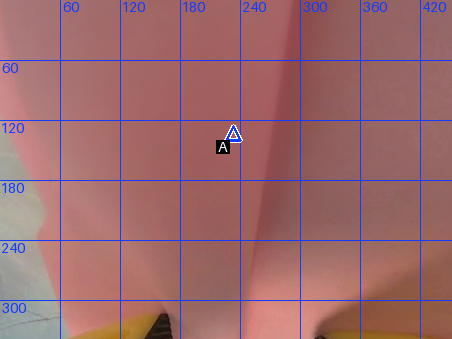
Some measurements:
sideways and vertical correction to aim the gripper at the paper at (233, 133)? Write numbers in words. Left: zero centimetres and up: five centimetres.
